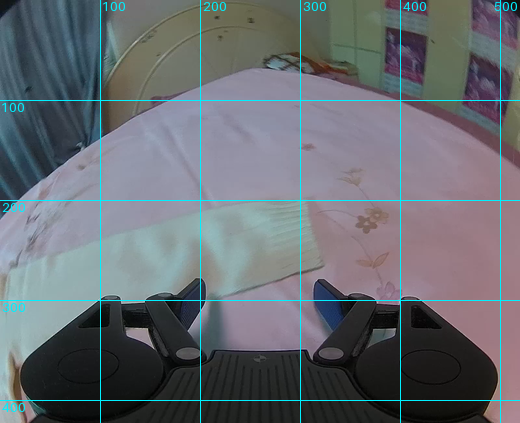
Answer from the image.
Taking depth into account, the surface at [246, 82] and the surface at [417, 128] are 368 millimeters apart.
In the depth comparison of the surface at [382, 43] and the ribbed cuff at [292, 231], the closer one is the ribbed cuff at [292, 231].
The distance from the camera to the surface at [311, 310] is 156 millimeters.
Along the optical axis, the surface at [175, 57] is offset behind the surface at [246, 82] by 727 millimeters.
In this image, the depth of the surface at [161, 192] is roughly 267 millimeters.
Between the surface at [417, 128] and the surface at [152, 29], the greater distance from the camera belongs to the surface at [152, 29].
